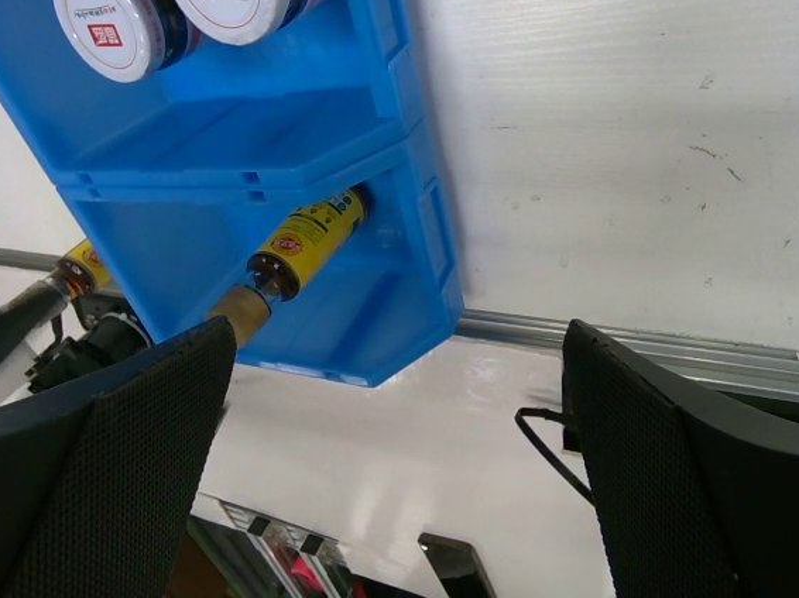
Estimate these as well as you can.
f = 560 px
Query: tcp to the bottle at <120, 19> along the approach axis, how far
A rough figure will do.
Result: 189 mm
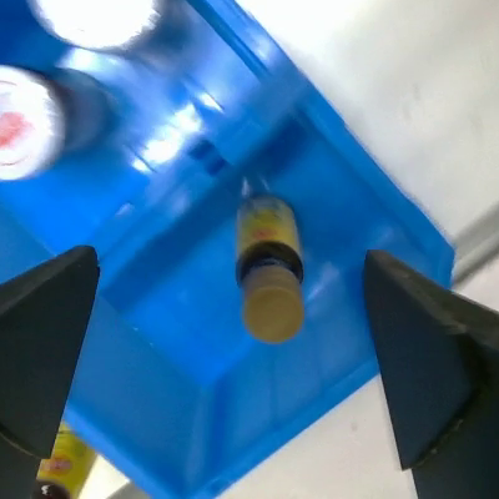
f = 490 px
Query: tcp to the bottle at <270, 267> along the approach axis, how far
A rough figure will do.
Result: 45 mm
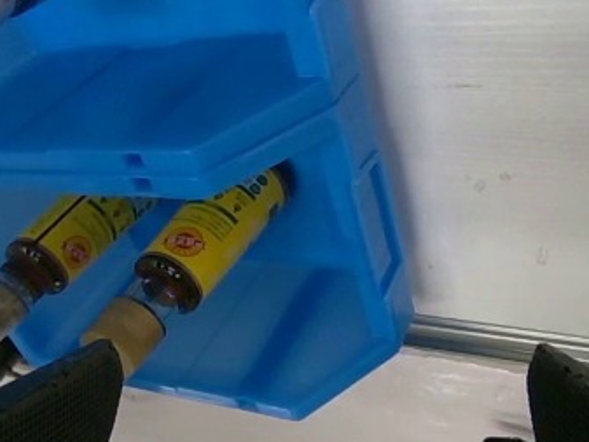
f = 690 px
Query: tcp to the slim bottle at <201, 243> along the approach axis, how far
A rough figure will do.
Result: 142 mm
